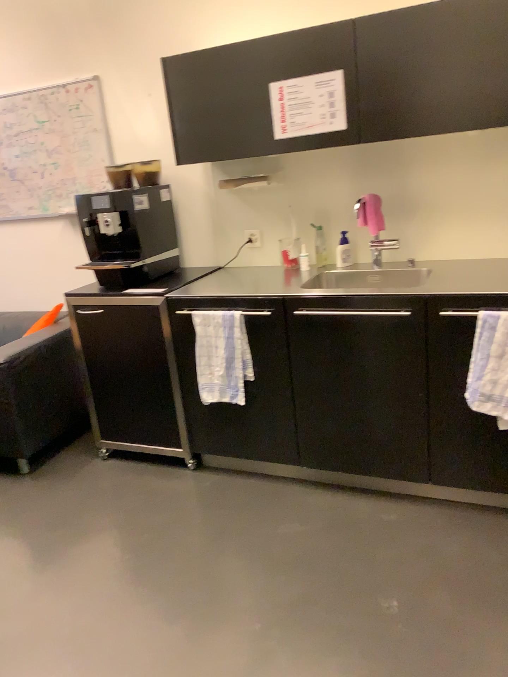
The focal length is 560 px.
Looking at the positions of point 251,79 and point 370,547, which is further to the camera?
point 251,79

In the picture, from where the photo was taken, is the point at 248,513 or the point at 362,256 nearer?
the point at 248,513

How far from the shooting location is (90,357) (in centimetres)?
281

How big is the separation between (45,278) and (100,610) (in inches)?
87.6

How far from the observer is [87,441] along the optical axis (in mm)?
3197

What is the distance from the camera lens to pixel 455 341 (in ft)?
6.70

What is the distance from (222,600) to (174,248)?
71.3 inches

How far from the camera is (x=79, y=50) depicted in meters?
2.95

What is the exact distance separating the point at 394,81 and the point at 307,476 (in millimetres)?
1657

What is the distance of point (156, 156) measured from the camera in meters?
2.98

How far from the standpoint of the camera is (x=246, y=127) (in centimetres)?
237

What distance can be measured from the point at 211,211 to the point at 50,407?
1.33 meters

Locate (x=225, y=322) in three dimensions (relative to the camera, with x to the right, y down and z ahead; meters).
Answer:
(-0.12, -0.04, 2.37)

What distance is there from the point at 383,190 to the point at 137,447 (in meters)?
1.73

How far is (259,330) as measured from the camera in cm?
235

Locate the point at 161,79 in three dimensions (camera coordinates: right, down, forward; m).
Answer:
(-0.44, -1.21, 2.69)

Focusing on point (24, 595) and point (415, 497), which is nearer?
point (24, 595)

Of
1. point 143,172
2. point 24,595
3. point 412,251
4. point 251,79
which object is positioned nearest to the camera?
point 24,595

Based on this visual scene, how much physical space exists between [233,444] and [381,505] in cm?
71

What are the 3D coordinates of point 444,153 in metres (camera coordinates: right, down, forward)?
(0.83, -0.77, 2.42)

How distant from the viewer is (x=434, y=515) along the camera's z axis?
88.0 inches

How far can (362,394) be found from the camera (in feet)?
7.43

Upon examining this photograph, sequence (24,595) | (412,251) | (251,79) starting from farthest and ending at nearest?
(412,251) → (251,79) → (24,595)
